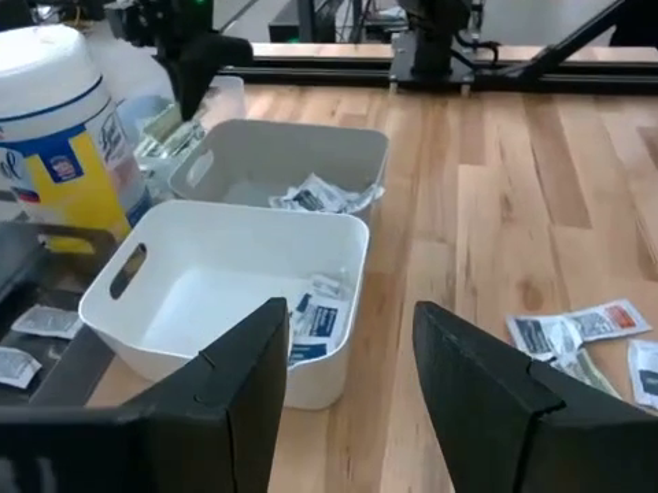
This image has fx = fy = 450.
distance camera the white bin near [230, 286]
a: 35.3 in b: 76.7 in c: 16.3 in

c

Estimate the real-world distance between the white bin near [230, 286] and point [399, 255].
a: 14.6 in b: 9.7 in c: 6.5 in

c

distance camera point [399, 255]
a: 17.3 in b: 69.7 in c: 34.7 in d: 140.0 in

a

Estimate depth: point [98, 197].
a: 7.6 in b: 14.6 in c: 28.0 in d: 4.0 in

b

